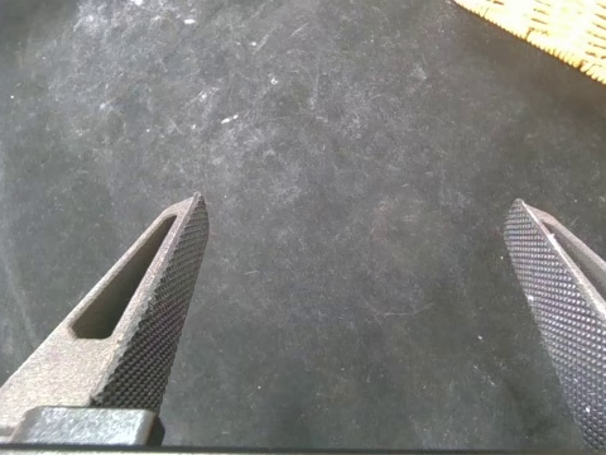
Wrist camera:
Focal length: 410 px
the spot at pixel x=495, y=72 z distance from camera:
21 centimeters
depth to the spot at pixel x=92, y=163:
29 centimeters
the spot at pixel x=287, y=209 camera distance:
23 centimeters
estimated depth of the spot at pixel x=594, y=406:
9 centimeters
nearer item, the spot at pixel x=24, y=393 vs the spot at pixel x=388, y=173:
the spot at pixel x=24, y=393
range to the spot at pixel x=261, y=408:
20 centimeters
